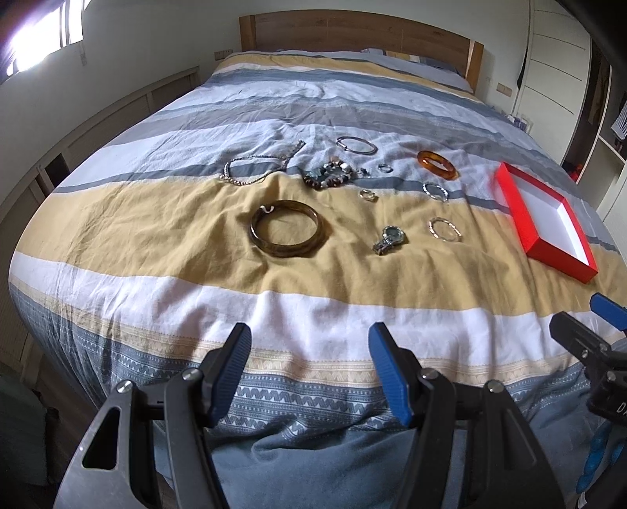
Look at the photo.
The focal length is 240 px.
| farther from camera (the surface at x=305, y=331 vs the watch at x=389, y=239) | watch at x=389, y=239 |
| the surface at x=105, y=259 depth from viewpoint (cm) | 21.9 |
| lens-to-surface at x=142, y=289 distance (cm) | 19.3 |
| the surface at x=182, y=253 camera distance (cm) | 21.7 |
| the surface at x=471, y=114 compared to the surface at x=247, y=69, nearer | surface at x=471, y=114 |
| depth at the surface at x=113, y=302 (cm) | 18.6 |
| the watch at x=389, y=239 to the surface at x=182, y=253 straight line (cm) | 21.0 |
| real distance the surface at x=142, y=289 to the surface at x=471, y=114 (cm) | 108.1 |
